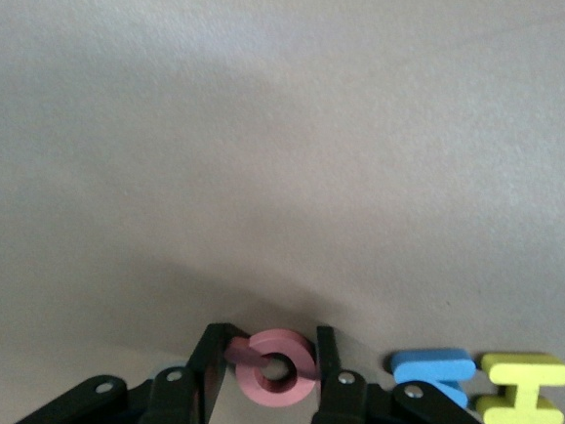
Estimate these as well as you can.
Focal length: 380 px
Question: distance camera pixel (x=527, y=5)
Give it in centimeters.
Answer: Roughly 12.3 centimeters.

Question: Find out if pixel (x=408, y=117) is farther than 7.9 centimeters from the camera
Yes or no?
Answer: yes

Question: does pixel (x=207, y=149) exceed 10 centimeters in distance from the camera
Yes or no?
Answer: yes

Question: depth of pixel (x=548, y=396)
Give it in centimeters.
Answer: About 15.3 centimeters.

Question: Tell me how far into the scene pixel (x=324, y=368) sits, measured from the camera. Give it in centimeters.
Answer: It's 12.5 centimeters away.

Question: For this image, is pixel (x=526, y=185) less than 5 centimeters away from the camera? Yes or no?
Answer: no

